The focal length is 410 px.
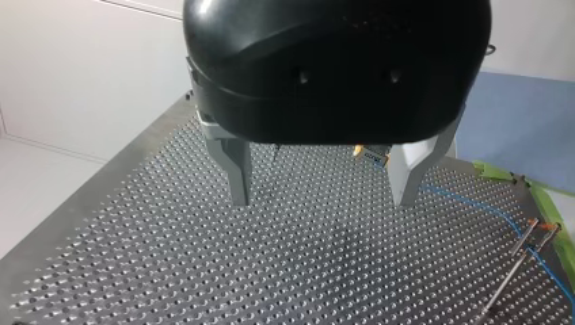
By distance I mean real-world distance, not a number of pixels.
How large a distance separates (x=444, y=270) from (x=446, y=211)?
16.4cm

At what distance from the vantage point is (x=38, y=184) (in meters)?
1.632

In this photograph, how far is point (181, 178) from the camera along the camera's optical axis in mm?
707

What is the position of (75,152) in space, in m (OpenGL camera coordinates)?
(-0.928, 0.099, -1.771)

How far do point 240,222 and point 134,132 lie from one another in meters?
1.184

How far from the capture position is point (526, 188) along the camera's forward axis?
918mm

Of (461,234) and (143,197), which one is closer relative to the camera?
(143,197)

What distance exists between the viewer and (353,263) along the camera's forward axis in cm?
61.7

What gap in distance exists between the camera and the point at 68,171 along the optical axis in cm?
172.8

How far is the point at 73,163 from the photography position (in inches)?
70.04

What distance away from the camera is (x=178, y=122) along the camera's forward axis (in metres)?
0.859

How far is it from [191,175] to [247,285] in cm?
25.6

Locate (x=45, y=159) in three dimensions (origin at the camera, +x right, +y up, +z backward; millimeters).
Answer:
(-1053, 70, -1766)

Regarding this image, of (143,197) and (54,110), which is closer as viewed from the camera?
(143,197)

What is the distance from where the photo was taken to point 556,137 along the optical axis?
1.102m

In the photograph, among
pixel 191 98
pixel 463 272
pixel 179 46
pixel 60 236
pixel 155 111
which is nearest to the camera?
pixel 60 236

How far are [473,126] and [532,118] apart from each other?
0.573 ft

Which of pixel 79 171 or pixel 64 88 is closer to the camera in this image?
pixel 64 88

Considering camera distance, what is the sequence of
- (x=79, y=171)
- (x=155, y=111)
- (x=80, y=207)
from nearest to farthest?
(x=80, y=207), (x=155, y=111), (x=79, y=171)

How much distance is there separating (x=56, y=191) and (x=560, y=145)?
5.644ft

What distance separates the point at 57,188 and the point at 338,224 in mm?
1383

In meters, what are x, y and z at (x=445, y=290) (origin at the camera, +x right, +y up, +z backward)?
(0.225, -0.169, -0.607)

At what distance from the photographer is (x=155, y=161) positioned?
73.2 cm
